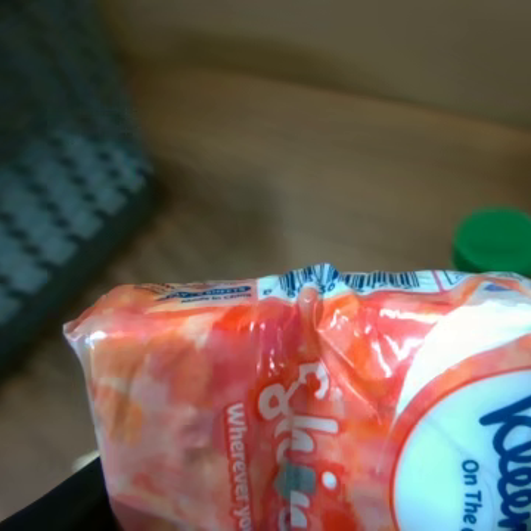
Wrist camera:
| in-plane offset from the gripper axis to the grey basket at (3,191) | Left by 26cm, down by 3cm. |
